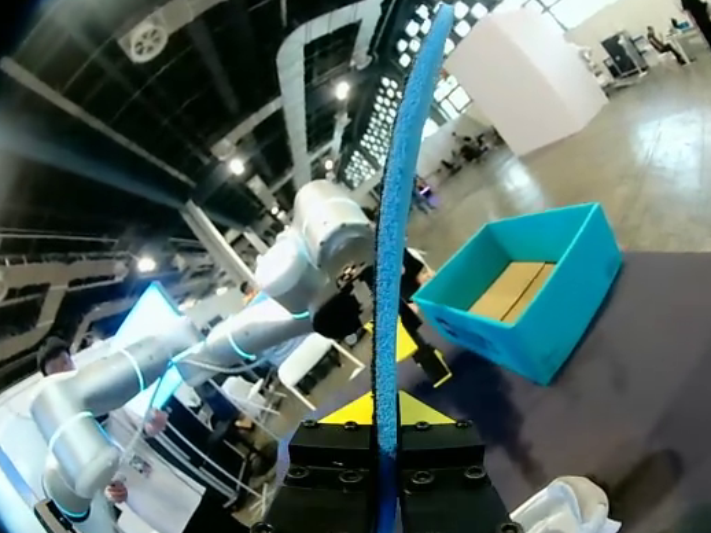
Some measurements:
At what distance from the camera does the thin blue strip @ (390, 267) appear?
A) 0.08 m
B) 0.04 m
A)

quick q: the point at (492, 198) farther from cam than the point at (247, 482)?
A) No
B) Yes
B)

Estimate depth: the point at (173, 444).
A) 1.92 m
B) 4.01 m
A)

